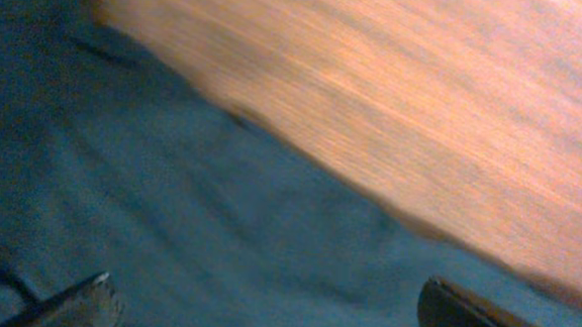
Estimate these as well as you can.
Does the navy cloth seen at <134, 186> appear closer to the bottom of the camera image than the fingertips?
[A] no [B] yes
A

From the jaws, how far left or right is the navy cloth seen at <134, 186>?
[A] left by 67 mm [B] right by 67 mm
A

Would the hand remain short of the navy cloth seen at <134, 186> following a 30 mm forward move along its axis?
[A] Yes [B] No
A

